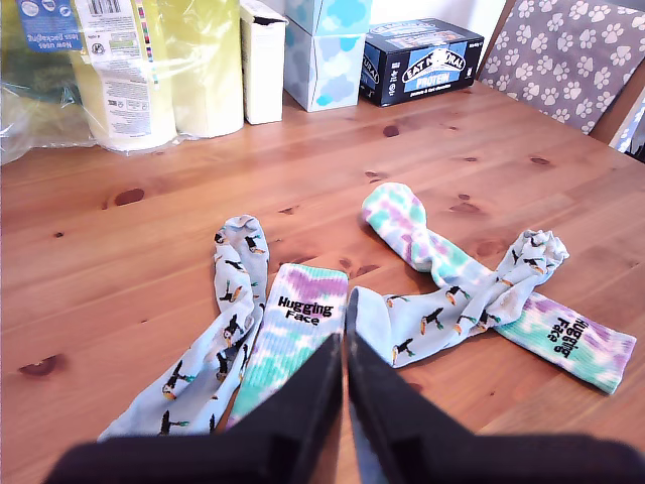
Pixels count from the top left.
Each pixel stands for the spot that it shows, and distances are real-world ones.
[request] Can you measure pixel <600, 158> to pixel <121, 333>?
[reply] The vector from pixel <600, 158> to pixel <121, 333> has a length of 718 mm.
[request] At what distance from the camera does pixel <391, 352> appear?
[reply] The camera's distance to pixel <391, 352> comes out to 394 mm.
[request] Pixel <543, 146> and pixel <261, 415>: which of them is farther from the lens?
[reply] Of pixel <543, 146> and pixel <261, 415>, the more distant from the viewpoint is pixel <543, 146>.
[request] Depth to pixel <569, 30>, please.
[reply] From the viewpoint of this photo, pixel <569, 30> is 803 mm away.
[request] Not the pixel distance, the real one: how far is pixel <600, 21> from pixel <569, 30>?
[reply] Measured point to point, pixel <600, 21> and pixel <569, 30> are 51 mm apart.
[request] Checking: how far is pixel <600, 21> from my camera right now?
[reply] Pixel <600, 21> sits 763 mm from the camera.
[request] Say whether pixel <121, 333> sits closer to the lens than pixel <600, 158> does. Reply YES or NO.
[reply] YES.
